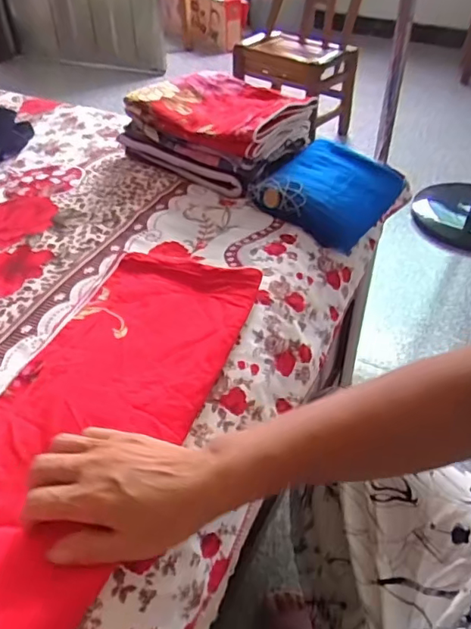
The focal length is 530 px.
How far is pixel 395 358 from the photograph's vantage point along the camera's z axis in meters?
1.164

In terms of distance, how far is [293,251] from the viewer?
1.938 ft

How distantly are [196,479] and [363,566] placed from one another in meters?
0.292

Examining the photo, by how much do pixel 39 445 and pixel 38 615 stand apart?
12.5 centimetres

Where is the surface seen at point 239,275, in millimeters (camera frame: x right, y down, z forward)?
(4, -39, 533)

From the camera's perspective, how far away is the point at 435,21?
2120 millimetres

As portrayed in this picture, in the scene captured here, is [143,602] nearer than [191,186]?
Yes

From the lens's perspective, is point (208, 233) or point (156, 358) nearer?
point (156, 358)

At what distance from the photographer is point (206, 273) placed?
0.540m

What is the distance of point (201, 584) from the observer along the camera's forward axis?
383mm

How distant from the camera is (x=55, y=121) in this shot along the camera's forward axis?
0.883 m

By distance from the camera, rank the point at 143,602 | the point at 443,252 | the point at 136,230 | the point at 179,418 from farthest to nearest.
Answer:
1. the point at 443,252
2. the point at 136,230
3. the point at 179,418
4. the point at 143,602

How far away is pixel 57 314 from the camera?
525 millimetres

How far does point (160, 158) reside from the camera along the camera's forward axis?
2.424ft

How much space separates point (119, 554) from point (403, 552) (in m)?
0.313

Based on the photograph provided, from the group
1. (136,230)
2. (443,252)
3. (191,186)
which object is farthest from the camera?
(443,252)

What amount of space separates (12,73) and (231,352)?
2.467 meters

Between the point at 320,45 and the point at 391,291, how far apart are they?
891 millimetres

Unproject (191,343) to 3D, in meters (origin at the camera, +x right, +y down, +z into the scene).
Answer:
(-0.040, 0.026, 0.474)

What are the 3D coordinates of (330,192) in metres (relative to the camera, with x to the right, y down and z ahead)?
(0.112, -0.144, 0.624)

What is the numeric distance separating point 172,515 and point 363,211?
1.406 feet

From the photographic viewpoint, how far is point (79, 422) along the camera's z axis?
415mm

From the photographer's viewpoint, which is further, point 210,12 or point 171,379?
point 210,12
